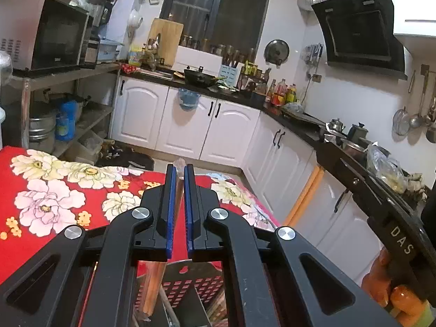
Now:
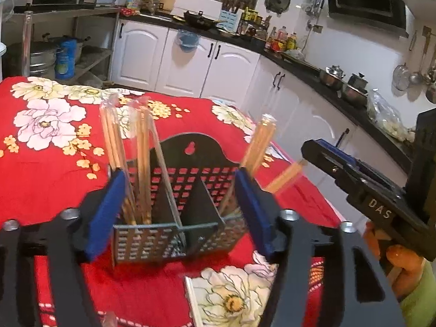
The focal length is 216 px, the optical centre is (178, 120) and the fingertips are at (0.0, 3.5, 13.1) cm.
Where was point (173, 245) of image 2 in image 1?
out of view
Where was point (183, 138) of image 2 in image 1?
[178, 264]
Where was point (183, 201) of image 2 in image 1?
[177, 302]
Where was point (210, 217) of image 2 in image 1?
[201, 320]
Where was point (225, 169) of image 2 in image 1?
[216, 277]
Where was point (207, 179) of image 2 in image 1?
[199, 285]
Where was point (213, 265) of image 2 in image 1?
out of view
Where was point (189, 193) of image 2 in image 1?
[183, 296]
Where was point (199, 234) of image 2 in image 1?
out of view
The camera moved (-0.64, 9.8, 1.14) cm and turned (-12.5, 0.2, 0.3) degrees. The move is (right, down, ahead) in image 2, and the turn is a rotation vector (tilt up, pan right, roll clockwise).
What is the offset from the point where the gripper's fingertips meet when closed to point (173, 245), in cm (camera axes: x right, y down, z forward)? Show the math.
In image 1: out of view, so can't triangulate
Depth ≈ 21.5 cm
Right of the camera ≈ -0.6 cm
Down from the camera ≈ 14.2 cm
Offset = (right, down, depth) − fingertips = (-0.6, 14.2, 21.5) − (0.0, 3.5, 13.1) = (-0.6, 10.7, 8.4) cm
Between the fingers? no
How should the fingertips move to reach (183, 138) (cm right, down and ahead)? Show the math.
In image 1: (178, 264)
Lens distortion: too large to triangulate
Depth ≈ 22.8 cm
Right of the camera = (x − centre x) × depth / focal length = (183 − 178) × 22.8 / 216 = 0.5 cm
Down from the camera = (y − centre y) × depth / focal length = (138 − 120) × 22.8 / 216 = 1.9 cm
Offset = (right, down, depth) − fingertips = (0.5, 1.9, 22.8) − (0.0, 3.5, 13.1) = (0.5, -1.6, 9.7) cm
Between the fingers? no
